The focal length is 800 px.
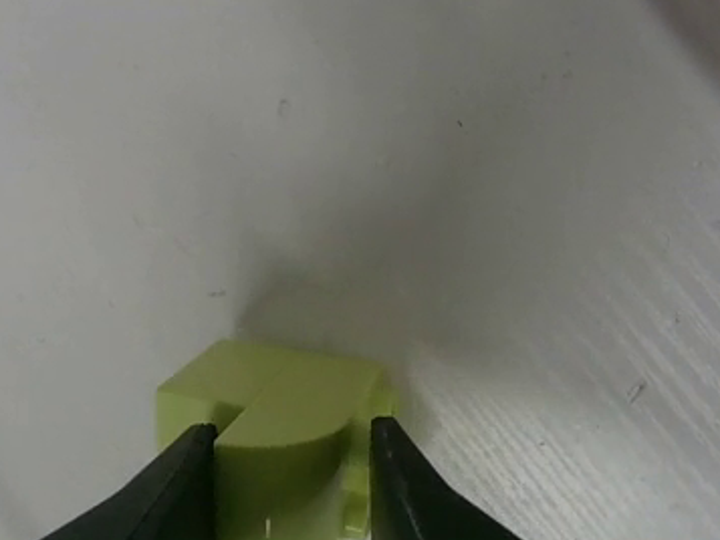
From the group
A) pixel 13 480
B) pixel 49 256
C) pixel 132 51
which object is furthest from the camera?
pixel 13 480

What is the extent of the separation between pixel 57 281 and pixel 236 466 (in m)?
0.095

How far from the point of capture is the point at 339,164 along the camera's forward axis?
0.165 meters

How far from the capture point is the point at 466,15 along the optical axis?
5.91 inches

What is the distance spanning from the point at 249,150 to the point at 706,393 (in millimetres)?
103

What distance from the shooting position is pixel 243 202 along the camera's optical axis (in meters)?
0.176

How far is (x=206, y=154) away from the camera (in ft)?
0.580

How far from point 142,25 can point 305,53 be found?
0.131ft

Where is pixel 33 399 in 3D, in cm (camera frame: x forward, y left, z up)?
(21.5, 9.1, -3.6)

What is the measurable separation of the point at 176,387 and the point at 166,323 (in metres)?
0.041

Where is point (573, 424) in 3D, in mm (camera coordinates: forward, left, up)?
(159, -42, -31)

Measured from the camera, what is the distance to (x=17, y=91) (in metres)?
0.193

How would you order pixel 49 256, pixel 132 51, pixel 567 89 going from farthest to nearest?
pixel 49 256, pixel 132 51, pixel 567 89

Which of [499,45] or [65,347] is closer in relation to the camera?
[499,45]

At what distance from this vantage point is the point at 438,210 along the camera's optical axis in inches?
6.29

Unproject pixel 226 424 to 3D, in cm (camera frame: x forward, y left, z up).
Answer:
(14.8, 2.5, -2.9)

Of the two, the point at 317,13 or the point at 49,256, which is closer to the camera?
the point at 317,13

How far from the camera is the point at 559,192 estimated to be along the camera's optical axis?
0.493 feet

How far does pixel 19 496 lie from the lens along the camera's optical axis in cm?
22.7

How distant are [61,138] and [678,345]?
0.473 ft

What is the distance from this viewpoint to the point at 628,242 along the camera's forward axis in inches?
5.82

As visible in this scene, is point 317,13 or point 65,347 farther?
point 65,347

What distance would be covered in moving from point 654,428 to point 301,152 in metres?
0.089
